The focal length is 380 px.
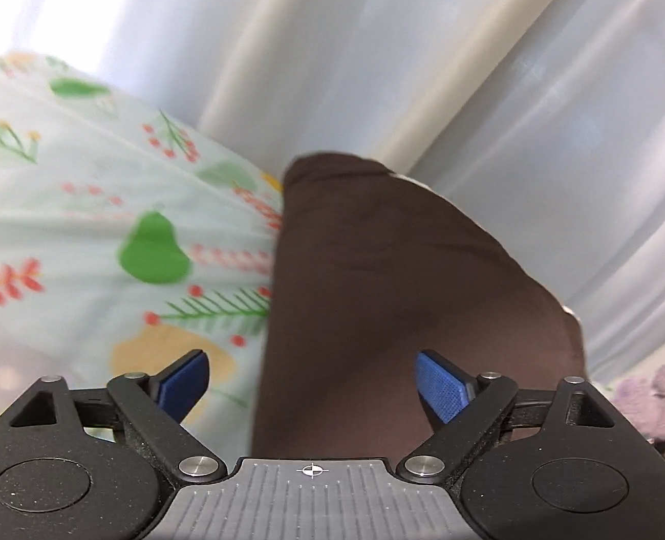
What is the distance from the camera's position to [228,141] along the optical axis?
0.497m

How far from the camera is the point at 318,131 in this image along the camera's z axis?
490mm

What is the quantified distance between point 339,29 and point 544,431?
18.89 inches

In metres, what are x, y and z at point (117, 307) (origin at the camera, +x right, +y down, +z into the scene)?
(-0.150, 0.027, 0.235)

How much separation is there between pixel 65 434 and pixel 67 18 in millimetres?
627

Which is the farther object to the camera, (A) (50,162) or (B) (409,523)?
(A) (50,162)

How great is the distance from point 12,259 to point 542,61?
1.996ft

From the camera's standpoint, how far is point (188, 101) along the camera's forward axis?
0.469 metres

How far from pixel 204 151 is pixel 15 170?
0.247m

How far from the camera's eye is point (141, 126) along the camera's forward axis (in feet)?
1.342

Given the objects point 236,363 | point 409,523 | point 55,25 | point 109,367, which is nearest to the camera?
point 409,523

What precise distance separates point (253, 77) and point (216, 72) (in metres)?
0.053

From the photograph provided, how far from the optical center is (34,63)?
1.270 feet

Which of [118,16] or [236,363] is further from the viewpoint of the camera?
[118,16]

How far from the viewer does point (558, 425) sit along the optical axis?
0.068m

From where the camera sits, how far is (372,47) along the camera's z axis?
0.420 metres

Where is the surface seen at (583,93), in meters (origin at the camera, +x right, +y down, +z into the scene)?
(0.356, -0.242, 0.405)

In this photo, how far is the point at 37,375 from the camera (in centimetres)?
16.6

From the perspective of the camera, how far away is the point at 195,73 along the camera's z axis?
17.60 inches

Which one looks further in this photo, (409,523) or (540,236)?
(540,236)

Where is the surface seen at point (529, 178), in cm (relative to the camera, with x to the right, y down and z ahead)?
(28.9, -13.0, 49.2)

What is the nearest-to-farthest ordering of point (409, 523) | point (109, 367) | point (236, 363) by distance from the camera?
point (409, 523) < point (109, 367) < point (236, 363)

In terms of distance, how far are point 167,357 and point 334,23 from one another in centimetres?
42.1
